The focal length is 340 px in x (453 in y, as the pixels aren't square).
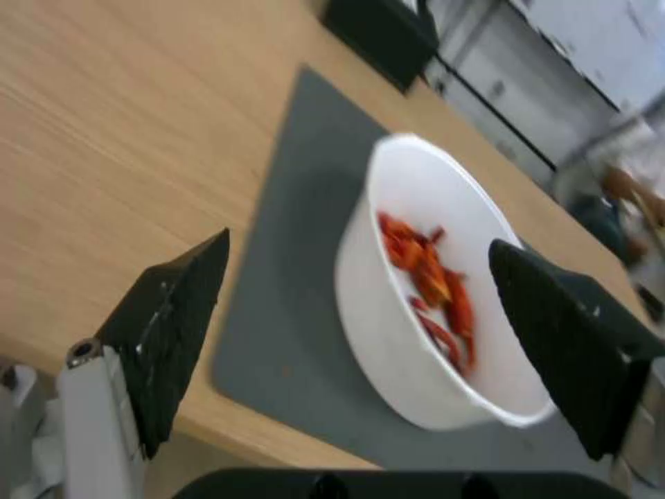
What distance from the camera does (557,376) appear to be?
92mm

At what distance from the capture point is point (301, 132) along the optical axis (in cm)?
43.4

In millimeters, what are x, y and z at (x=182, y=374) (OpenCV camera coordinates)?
(-42, 26, 95)

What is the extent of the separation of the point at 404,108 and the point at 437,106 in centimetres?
14.1

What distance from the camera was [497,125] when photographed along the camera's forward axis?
304.5cm

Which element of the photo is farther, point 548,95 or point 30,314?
point 548,95

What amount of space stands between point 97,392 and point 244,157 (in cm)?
31.7

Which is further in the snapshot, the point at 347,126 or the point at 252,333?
the point at 347,126

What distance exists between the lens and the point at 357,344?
309 millimetres

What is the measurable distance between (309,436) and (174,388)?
0.20m

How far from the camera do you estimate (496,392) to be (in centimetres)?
32.6

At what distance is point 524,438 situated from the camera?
0.40m

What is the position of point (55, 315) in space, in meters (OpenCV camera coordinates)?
(-0.182, 0.032, 0.218)

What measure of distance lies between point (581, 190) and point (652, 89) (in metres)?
1.38

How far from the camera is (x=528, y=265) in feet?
0.34

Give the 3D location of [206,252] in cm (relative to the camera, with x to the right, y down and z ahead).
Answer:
(-4.1, 0.0, 11.0)

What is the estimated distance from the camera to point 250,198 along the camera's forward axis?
0.34 metres

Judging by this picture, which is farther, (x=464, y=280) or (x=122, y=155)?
(x=464, y=280)

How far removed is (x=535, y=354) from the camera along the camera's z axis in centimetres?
10.0

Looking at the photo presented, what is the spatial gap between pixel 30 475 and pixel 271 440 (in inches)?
7.94

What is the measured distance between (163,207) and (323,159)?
0.20 metres

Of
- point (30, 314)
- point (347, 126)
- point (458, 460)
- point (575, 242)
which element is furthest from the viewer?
point (575, 242)

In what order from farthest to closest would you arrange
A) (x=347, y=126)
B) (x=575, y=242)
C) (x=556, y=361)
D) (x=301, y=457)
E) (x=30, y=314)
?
(x=575, y=242)
(x=347, y=126)
(x=301, y=457)
(x=30, y=314)
(x=556, y=361)
